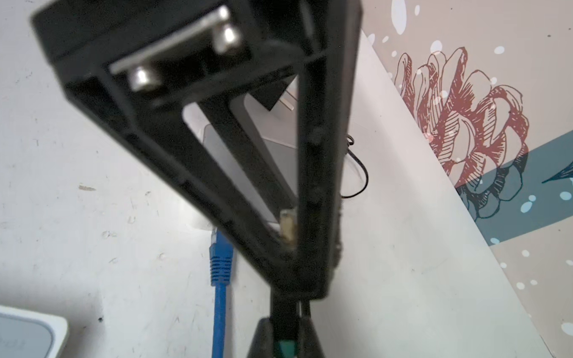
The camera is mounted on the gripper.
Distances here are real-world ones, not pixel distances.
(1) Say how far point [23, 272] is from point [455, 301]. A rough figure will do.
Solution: 14 inches
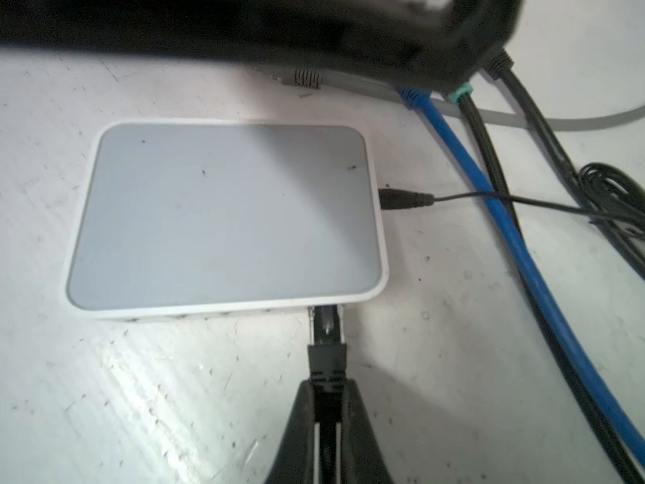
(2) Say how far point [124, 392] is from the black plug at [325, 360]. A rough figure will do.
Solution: 3 inches
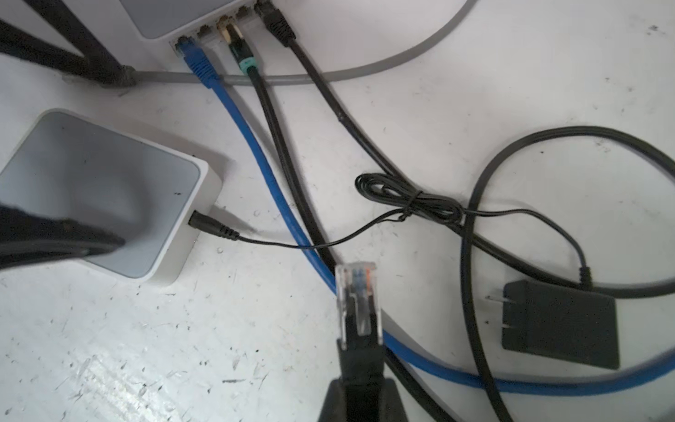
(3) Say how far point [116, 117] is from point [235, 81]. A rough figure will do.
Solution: 3 inches
